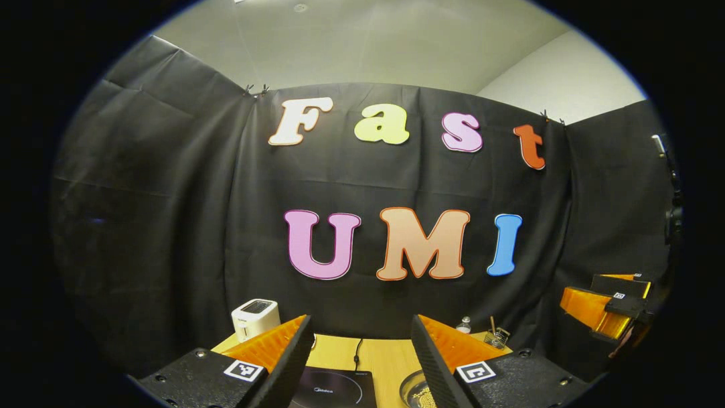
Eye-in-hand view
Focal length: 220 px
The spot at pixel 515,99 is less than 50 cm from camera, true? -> no
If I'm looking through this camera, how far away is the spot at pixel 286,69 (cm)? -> 132.0
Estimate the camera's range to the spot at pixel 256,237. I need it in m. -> 0.831
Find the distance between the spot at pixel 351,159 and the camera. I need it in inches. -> 33.7
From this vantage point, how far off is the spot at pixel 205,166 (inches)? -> 29.5
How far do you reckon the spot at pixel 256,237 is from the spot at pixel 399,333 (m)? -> 0.779
